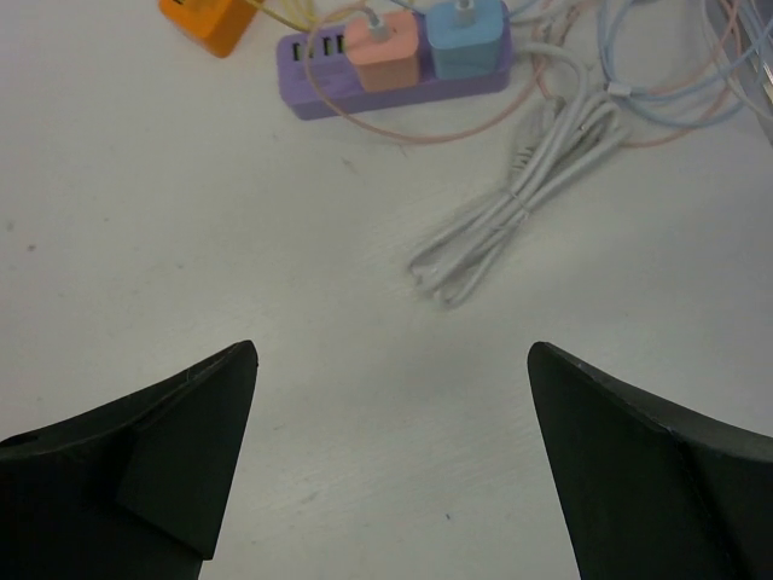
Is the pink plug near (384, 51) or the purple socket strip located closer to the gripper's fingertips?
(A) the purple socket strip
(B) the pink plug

B

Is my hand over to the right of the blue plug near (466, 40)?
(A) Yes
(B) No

B

